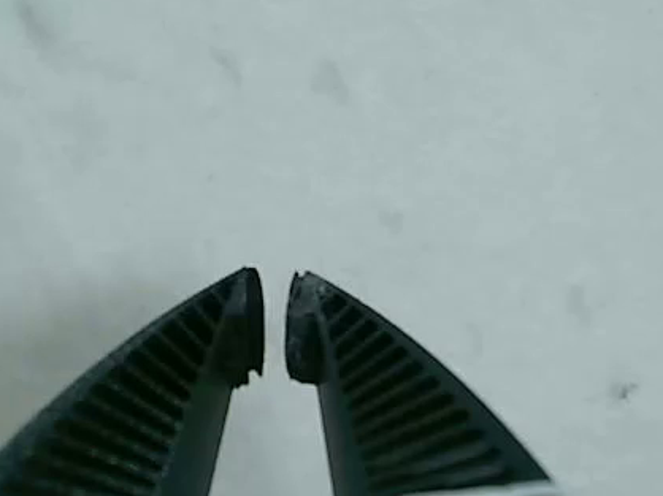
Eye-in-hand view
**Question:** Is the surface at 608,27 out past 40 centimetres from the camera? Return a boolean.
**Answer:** False

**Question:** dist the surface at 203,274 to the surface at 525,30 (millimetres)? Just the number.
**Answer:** 94

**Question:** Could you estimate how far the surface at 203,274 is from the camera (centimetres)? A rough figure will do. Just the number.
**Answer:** 14

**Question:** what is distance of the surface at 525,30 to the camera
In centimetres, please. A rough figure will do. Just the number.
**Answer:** 17

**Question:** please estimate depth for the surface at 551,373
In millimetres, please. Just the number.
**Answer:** 160

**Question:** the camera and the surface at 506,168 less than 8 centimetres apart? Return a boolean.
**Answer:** False

